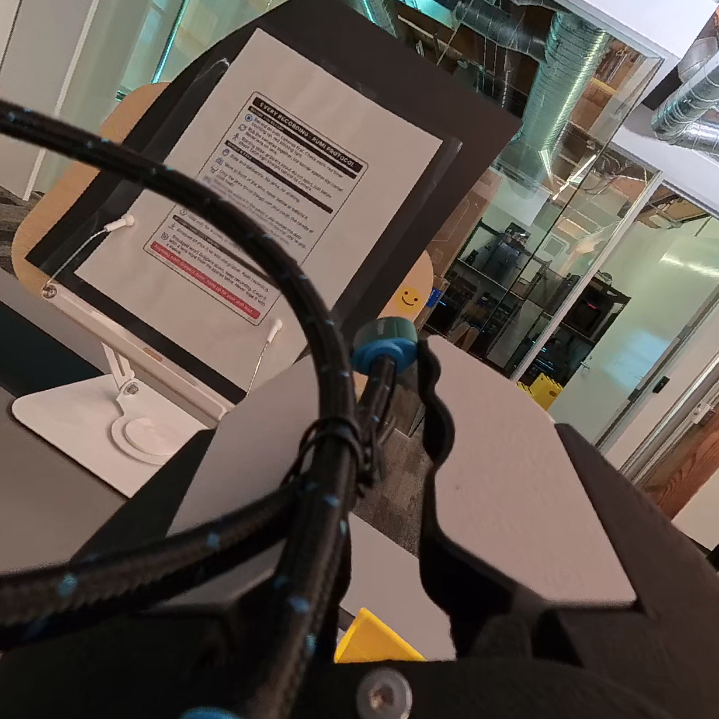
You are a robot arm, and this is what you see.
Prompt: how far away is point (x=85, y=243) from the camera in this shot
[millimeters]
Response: 428 millimeters

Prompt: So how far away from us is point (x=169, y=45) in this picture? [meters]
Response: 3.950 meters

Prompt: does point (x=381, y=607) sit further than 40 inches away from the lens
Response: no

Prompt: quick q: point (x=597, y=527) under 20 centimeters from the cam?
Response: yes

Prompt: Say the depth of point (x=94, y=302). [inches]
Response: 16.9 inches

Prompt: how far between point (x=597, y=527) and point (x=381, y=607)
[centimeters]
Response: 49.1 centimeters

